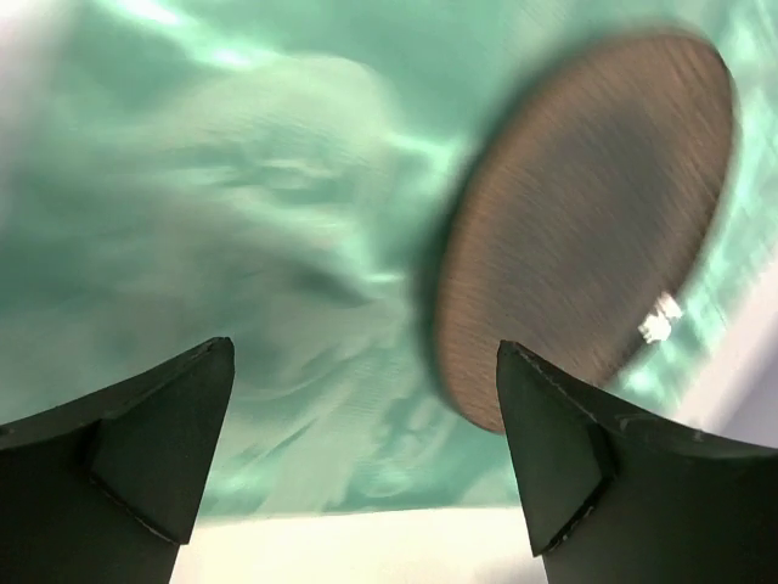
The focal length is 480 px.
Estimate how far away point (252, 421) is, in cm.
22.0
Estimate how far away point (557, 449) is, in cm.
9.7
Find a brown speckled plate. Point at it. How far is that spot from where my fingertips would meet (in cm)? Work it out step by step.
Where the fingertips would meet: pixel (362, 350), depth ≈ 14.9 cm
Brown speckled plate: pixel (585, 215), depth ≈ 27.4 cm
Ahead = object depth - fingertip depth = 27.4 - 14.9 = 12.5 cm
Right of the fingertips ≈ 12.4 cm
Down from the fingertips ≈ -6.3 cm
Distance = sqrt(ahead^2 + right^2 + down^2) = sqrt(12.5^2 + 12.4^2 + (-6.3)^2) = 18.7 cm
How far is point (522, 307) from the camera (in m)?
0.280
